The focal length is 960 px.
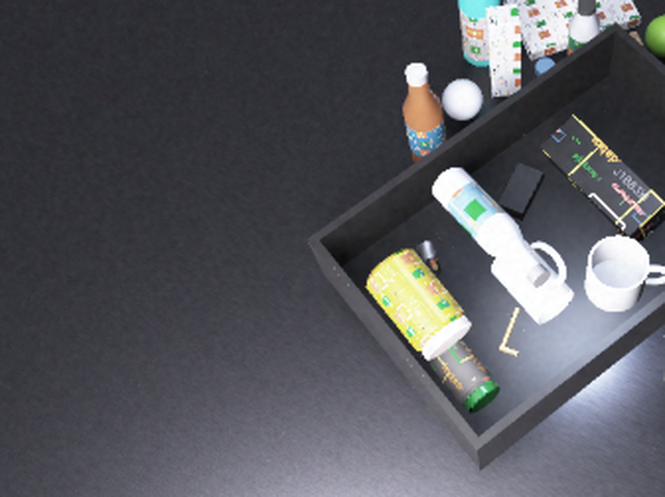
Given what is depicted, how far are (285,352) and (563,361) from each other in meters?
0.42

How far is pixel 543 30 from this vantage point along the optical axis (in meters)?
1.62

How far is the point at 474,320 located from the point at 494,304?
1.55 inches

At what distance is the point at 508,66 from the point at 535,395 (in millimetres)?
564

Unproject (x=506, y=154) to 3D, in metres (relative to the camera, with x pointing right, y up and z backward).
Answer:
(0.284, 0.154, -1.549)

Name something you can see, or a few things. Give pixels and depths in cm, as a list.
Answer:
- jar [417,302]: 130.0 cm
- ball [462,99]: 154.1 cm
- bottle [474,10]: 150.8 cm

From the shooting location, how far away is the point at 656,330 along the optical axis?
4.506 ft

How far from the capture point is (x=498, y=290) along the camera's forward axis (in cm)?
144.9

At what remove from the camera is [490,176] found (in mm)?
1537

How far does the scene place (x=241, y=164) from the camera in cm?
163.5

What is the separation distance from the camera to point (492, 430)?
1.24 m

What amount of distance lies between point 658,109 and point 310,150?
57.6 centimetres

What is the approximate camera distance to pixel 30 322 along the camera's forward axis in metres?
1.57

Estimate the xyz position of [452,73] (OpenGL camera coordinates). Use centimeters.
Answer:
(20.8, 30.1, -163.9)

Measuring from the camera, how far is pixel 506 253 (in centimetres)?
134.8
